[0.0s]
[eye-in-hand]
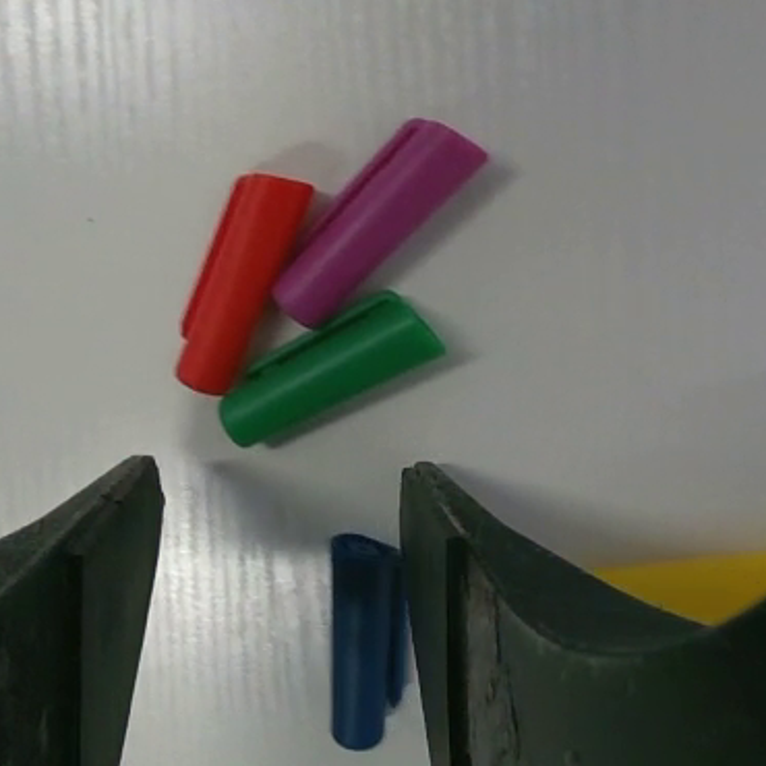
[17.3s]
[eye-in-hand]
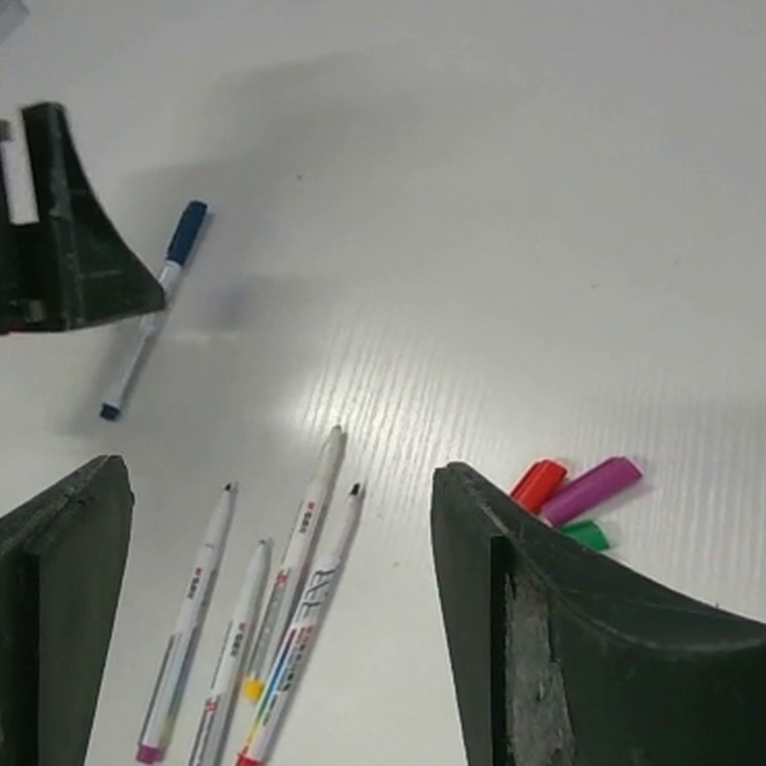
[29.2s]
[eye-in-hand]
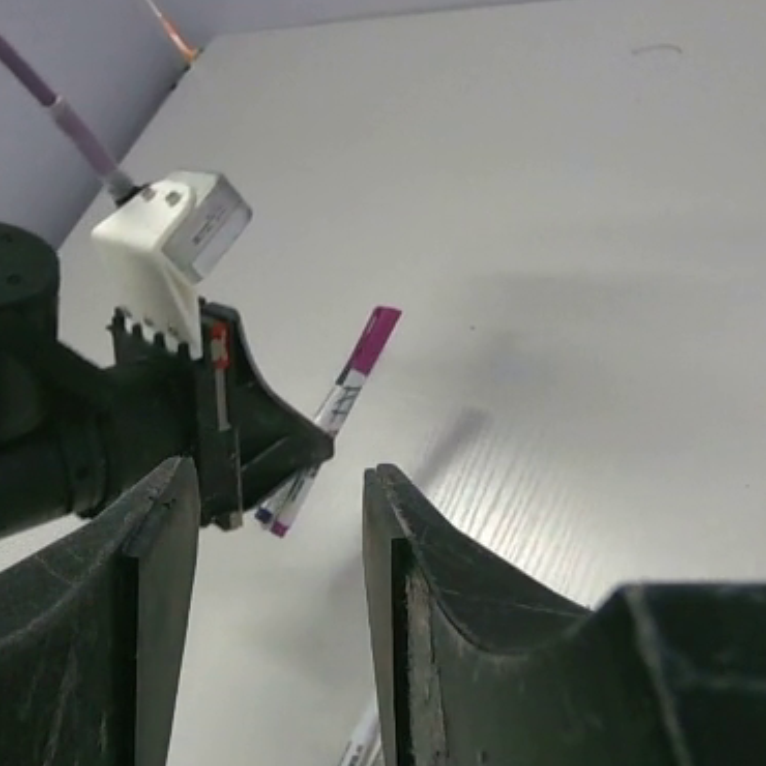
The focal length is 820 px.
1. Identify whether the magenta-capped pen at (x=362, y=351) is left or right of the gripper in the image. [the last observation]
right
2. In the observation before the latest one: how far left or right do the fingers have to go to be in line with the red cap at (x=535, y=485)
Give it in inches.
right by 3.8
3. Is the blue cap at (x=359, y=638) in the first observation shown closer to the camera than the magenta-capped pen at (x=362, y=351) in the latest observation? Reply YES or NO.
YES
